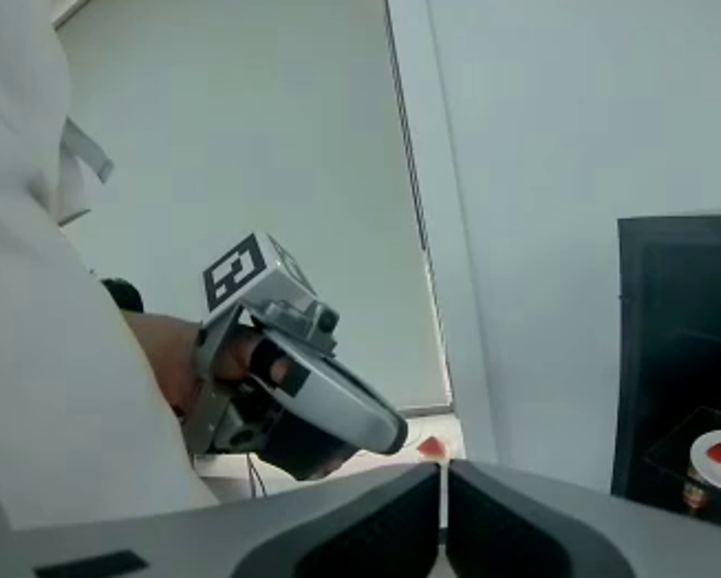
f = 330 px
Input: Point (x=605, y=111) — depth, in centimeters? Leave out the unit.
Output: 60.7
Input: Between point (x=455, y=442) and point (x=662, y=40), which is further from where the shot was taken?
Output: point (x=455, y=442)
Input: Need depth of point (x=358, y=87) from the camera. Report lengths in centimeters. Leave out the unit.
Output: 94.4
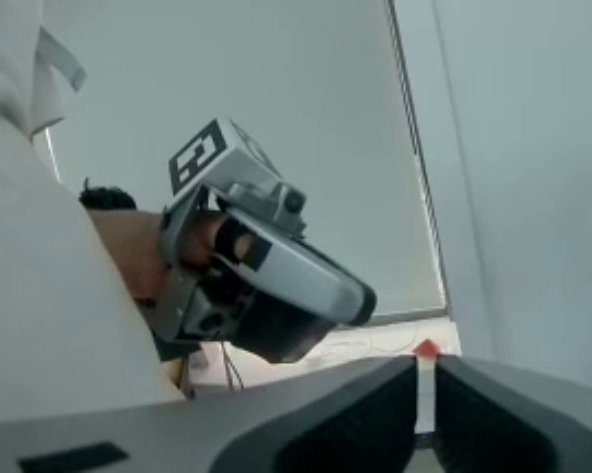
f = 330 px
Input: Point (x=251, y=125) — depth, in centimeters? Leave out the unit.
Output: 113.1
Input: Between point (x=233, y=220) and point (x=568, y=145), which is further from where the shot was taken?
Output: point (x=568, y=145)
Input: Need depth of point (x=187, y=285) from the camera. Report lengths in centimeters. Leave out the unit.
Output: 24.9
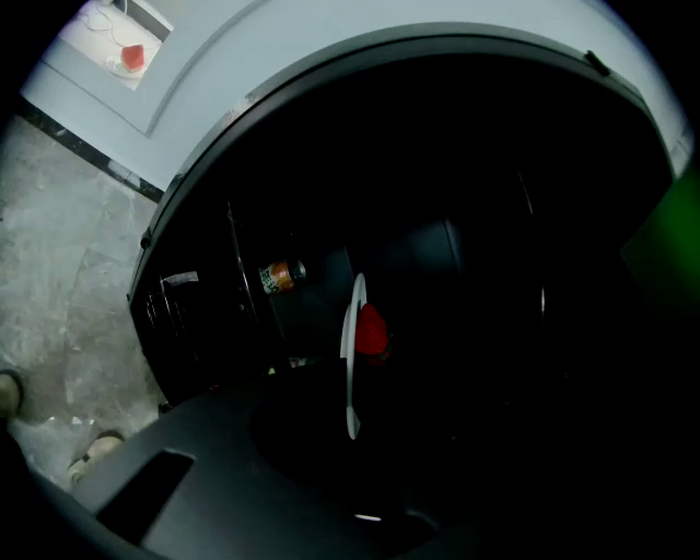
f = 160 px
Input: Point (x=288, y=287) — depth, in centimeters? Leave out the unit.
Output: 28.7
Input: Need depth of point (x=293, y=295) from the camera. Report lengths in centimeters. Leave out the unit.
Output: 33.1
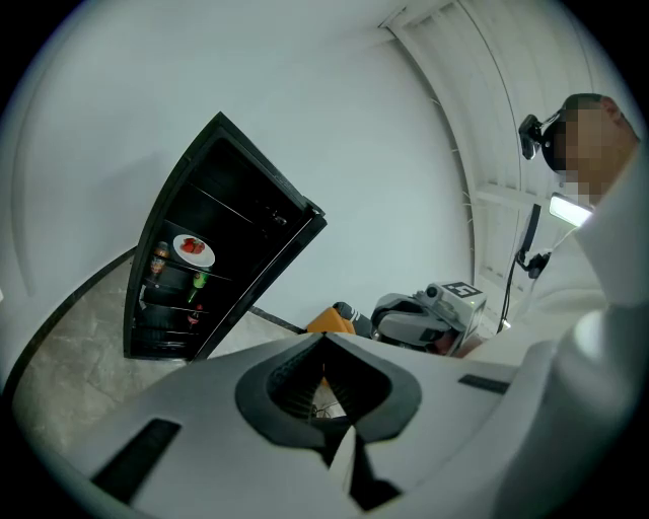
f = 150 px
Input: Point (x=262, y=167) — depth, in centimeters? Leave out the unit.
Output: 31.5
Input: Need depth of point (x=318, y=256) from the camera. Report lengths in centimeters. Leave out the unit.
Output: 128.3
